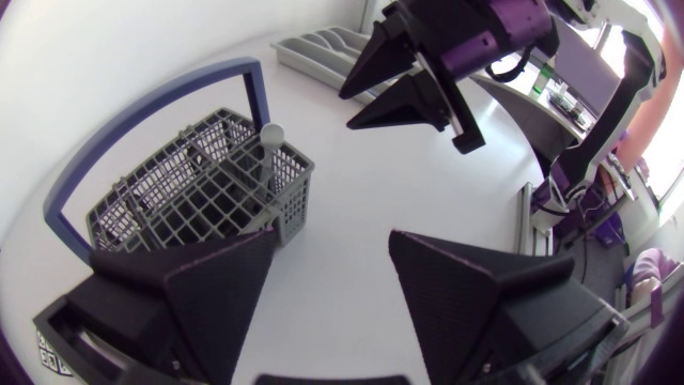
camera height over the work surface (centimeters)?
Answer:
29.5 cm
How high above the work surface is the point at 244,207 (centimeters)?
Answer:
11.6 cm
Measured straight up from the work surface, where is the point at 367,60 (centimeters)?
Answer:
21.2 cm
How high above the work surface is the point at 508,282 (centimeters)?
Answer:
25.8 cm
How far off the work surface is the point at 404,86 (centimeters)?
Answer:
21.8 cm
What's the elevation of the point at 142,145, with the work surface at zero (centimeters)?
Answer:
0.0 cm
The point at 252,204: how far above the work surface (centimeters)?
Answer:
11.5 cm
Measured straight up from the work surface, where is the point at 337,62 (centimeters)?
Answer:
3.3 cm
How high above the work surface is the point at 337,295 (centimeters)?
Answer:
0.0 cm
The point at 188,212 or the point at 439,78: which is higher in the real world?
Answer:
The point at 439,78
